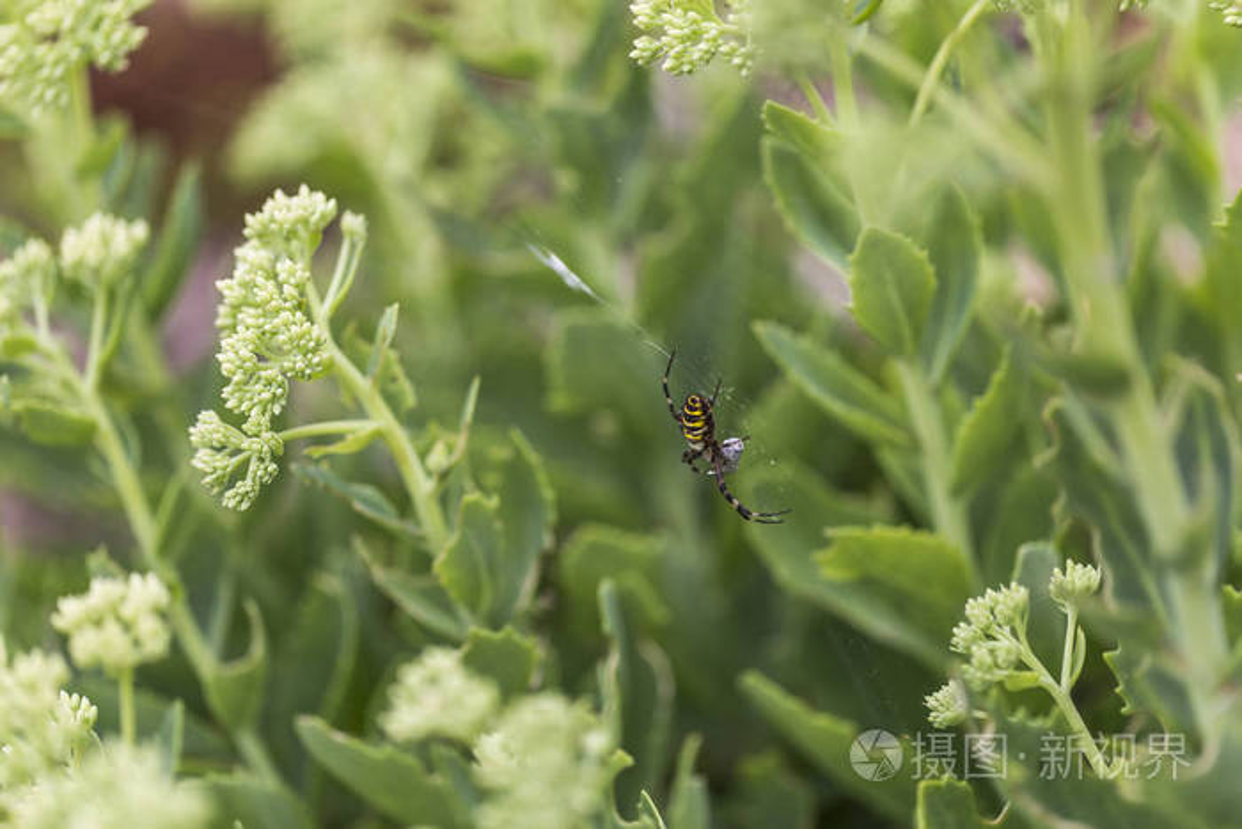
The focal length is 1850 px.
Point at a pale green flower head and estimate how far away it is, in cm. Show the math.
Position in the image: (265, 341)
Opposite edges: (226, 505), (304, 185)
Apparent size = sqrt((304 - 226)^2 + (505 - 185)^2) = 329 px
Physical size: about 5.6 cm
Distance from the camera = focal length * physical size / apparent size = 1850 * 5.6 / 329 = 31.5 cm
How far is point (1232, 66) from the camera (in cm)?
40.4
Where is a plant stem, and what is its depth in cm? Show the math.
Position in the image: (151, 556)
Opposite edges: (59, 350), (272, 780)
Apparent size = sqrt((272 - 59)^2 + (780 - 350)^2) = 480 px
Physical size: about 9.8 cm
Distance from the camera = focal length * physical size / apparent size = 1850 * 9.8 / 480 = 37.8 cm
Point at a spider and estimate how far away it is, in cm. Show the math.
Position in the image: (710, 446)
Opposite edges: (664, 368), (760, 522)
Apparent size = sqrt((760 - 664)^2 + (522 - 368)^2) = 181 px
Physical size: about 3.6 cm
Distance from the camera = focal length * physical size / apparent size = 1850 * 3.6 / 181 = 36.8 cm
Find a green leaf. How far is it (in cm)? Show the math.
Position in the image: (636, 698)
Opposite edges: (611, 583), (650, 787)
Apparent size = sqrt((650 - 611)^2 + (787 - 583)^2) = 208 px
Physical size: about 4.2 cm
Distance from the camera = focal length * physical size / apparent size = 1850 * 4.2 / 208 = 37.4 cm
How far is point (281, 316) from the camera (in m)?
0.313
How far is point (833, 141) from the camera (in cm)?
32.2
